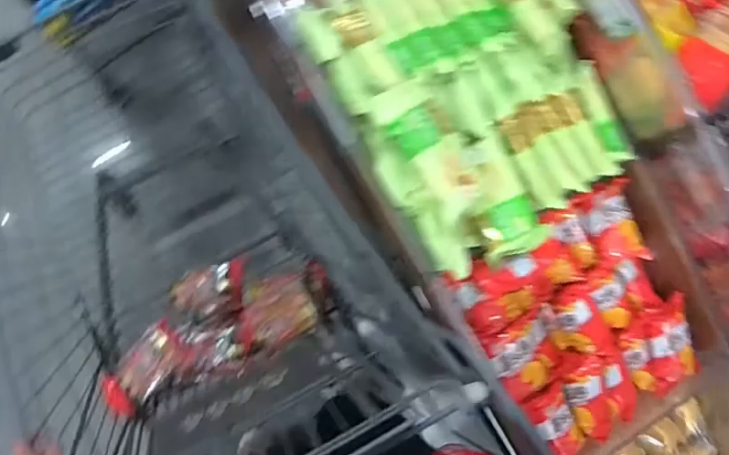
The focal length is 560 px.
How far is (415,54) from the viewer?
569mm

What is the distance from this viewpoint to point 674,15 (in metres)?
0.484

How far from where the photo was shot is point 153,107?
4.211 ft

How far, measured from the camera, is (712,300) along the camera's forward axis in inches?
24.12

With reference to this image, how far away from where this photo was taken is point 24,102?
0.814 metres

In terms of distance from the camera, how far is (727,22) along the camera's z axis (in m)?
0.525

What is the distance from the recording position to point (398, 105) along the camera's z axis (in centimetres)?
52.6
